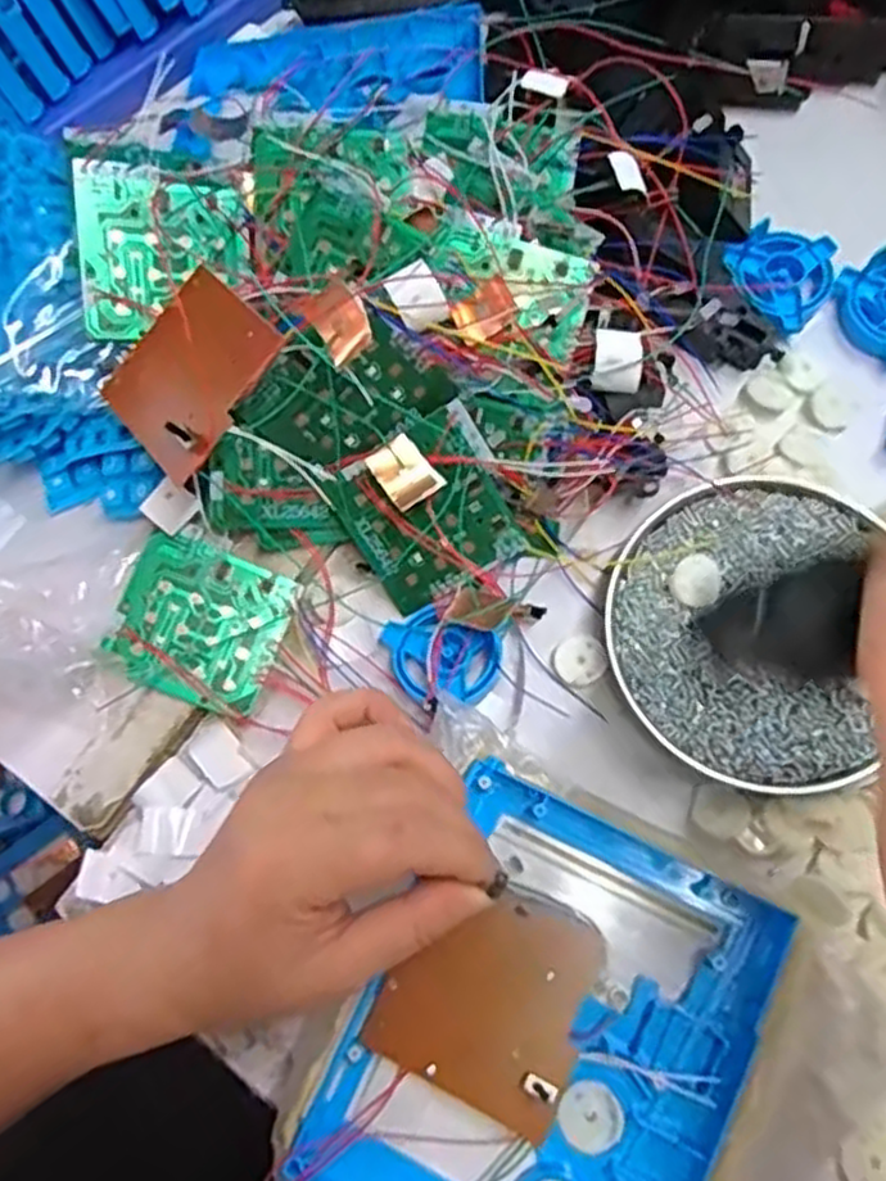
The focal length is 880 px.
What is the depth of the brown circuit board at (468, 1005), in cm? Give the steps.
Endpoints: (552, 900), (447, 1094)
True size ≈ 8.1 cm
Size in pixels = √((552 - 447)² + (1094 - 900)²) = 221 px
Depth = focal length × true size / size in pixels = 880 × 8.1 / 221 = 32.3 cm
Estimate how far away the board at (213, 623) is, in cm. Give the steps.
Endpoints: (122, 592), (277, 655)
True size ≈ 7.5 cm
Size in pixels = √((277 - 122)² + (655 - 592)²) = 167 px
Depth = focal length × true size / size in pixels = 880 × 7.5 / 167 = 39.5 cm
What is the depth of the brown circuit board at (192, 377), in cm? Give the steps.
Endpoints: (253, 308), (143, 448)
True size ≈ 7.4 cm
Size in pixels = √((253 - 143)² + (448 - 308)²) = 178 px
Depth = focal length × true size / size in pixels = 880 × 7.4 / 178 = 36.6 cm
